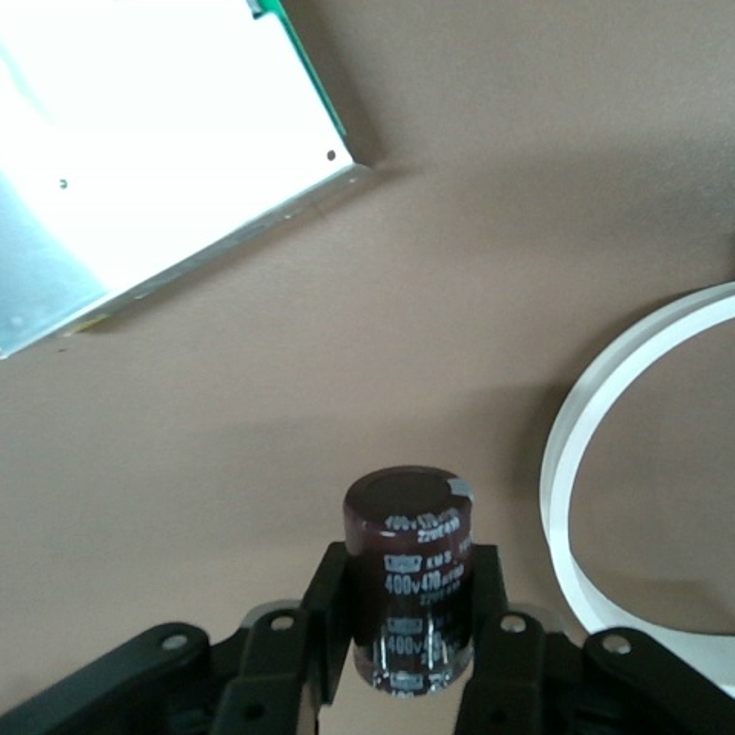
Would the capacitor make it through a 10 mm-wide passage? no
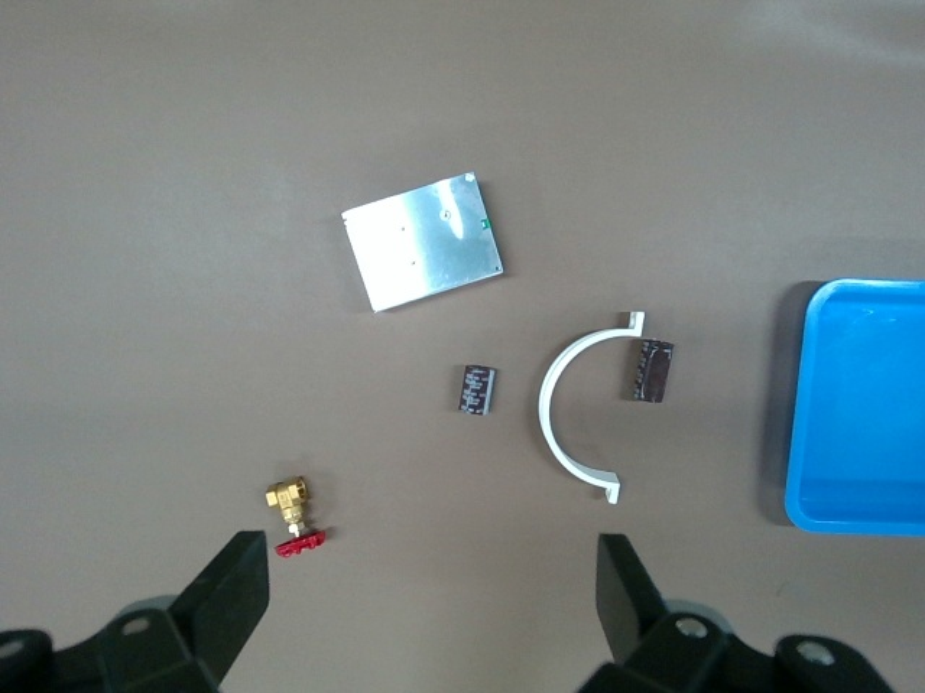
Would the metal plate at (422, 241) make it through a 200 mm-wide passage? yes
